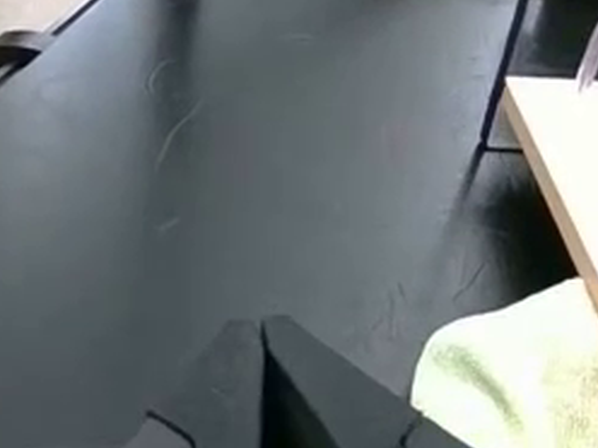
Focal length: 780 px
the point at (382, 10) minus the point at (524, 319) depth: 327 mm
the point at (1, 319) camera range: 336 mm
farthest of the point at (155, 225) and the point at (259, 357): The point at (155, 225)
distance from the point at (493, 32) to the point at (524, 319): 366 mm
depth at the point at (493, 32): 626 mm
the point at (362, 256) range from camera: 400 mm
